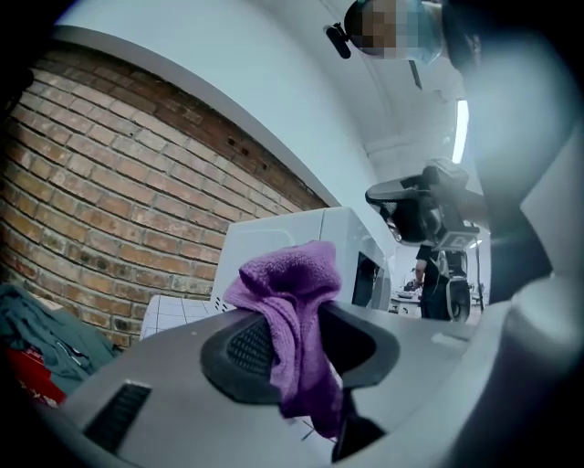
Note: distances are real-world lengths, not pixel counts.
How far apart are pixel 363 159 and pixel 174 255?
2.158 metres

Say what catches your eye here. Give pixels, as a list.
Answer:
- purple cloth [297, 315]
- microwave [283, 232]

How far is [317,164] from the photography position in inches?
29.22

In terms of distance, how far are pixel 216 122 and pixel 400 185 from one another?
2.258 feet

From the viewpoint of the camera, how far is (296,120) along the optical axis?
2.019ft

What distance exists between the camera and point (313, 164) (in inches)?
28.06

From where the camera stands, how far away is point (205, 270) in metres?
0.436

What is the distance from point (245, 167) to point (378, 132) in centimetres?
236.4

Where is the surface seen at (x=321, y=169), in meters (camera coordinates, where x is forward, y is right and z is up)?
(0.778, 0.166, 0.377)

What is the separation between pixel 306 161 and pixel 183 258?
682mm

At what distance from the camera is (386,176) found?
2.560 meters

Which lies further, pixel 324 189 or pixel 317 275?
pixel 324 189

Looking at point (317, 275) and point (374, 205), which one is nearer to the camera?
point (317, 275)

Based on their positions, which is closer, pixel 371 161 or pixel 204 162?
pixel 204 162

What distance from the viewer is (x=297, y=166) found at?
0.679m

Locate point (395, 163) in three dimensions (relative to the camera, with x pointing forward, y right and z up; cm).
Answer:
(215.8, 196.7, 134.3)

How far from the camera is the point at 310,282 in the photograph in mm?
96

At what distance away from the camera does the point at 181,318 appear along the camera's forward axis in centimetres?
24.9
